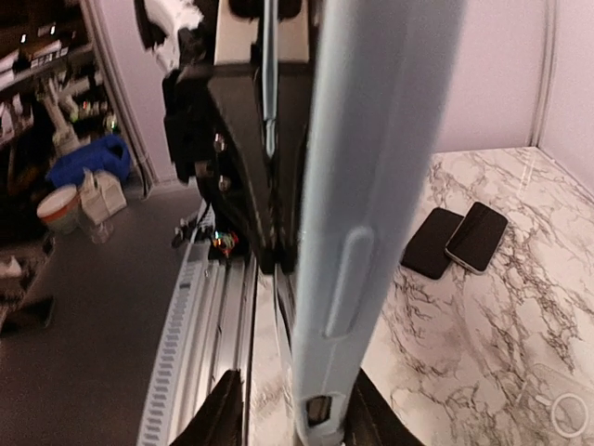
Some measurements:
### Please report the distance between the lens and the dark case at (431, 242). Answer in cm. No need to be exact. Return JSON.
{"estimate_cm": 45}

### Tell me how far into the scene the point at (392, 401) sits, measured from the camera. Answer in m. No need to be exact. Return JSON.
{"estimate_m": 0.29}

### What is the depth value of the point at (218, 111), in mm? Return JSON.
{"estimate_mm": 115}

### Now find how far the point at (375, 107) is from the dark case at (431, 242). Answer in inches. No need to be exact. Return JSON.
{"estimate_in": 18}

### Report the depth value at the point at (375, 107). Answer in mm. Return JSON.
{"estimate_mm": 34}

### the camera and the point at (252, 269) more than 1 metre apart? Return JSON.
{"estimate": false}

